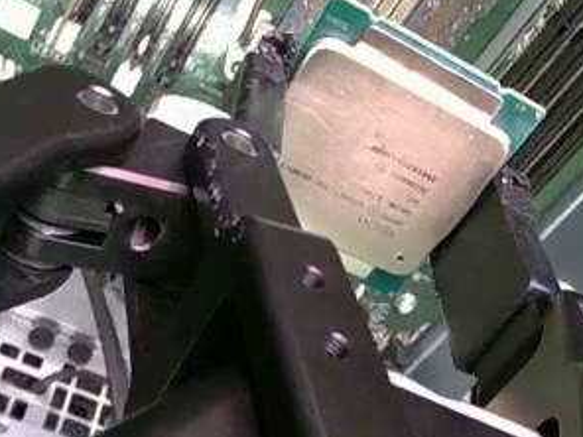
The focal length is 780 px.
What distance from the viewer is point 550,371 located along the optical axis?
10.8 cm

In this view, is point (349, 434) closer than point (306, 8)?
Yes

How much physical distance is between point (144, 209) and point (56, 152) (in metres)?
0.016

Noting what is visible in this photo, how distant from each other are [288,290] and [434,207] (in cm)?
7.3

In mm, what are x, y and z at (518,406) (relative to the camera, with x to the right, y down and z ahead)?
(32, 27, 110)

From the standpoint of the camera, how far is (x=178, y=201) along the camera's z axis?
10.8cm

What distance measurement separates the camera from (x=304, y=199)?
151 mm

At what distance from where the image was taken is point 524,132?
5.88 inches

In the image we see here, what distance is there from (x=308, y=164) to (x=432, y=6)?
106 millimetres

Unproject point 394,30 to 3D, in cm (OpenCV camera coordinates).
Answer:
(1.9, -3.4, 14.0)

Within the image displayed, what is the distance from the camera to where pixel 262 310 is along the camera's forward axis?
0.266ft

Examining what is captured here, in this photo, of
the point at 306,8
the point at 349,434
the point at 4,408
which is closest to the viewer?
the point at 349,434

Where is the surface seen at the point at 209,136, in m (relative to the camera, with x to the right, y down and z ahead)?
(-0.012, -0.012, 0.112)

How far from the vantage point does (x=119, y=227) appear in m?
0.106

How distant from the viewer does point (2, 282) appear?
3.96 inches

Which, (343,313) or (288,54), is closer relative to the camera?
(343,313)

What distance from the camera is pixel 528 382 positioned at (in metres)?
0.113

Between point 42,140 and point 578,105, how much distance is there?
197mm

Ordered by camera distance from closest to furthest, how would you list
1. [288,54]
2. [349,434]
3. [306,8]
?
[349,434]
[288,54]
[306,8]

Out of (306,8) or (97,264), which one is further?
(306,8)

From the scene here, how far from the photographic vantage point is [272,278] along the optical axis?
8.4cm

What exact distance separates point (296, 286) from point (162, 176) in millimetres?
33

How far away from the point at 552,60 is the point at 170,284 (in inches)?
6.79
